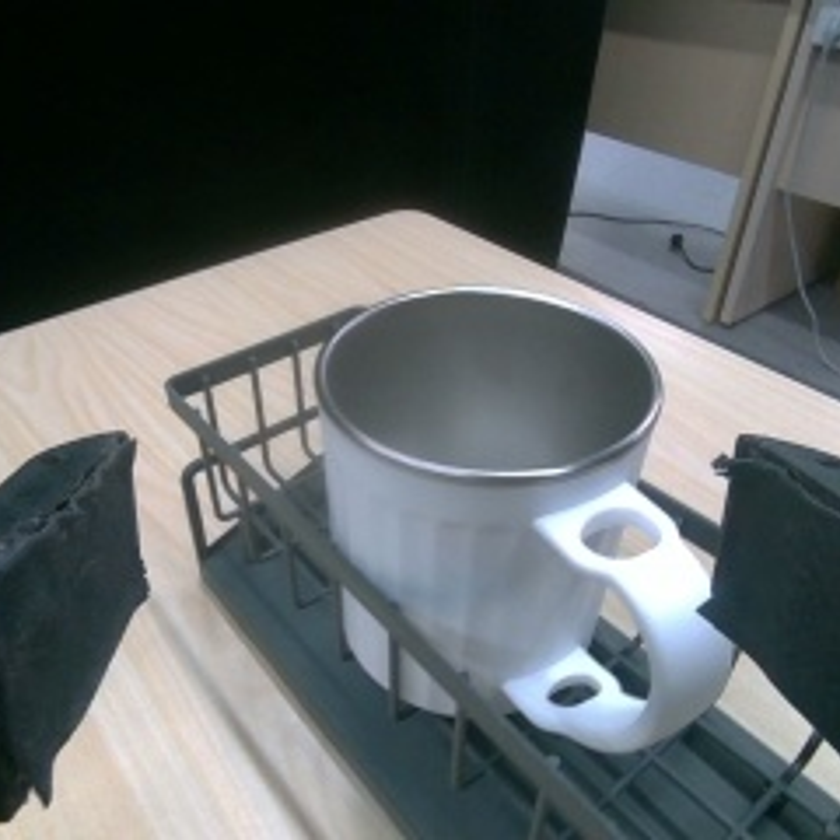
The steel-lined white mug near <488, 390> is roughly 7.3 cm across.
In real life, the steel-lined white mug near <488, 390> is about 12.6 cm long.
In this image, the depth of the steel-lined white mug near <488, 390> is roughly 23.9 cm.
